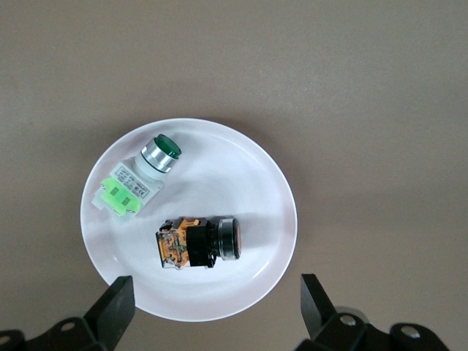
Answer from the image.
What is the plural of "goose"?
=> The plural of "goose" is "geese".
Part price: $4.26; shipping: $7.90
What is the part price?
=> The part price is $4.26.
The silvery collar at pixel x=159, y=156 sits on which side of the fingers, left or right?
=> left
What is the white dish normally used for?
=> Serving food
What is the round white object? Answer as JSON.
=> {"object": "plate"}
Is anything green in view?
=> Yes, one of the items has green parts.
Does the ray from the fingers go within 3.7 cm of the small black cylindrical orange switch at pixel x=196, y=245?
=> yes
Quick one: in the hand's frame, is the silvery collar at pixel x=159, y=156 up or down from the tool line, and how far?
=> up 7 cm
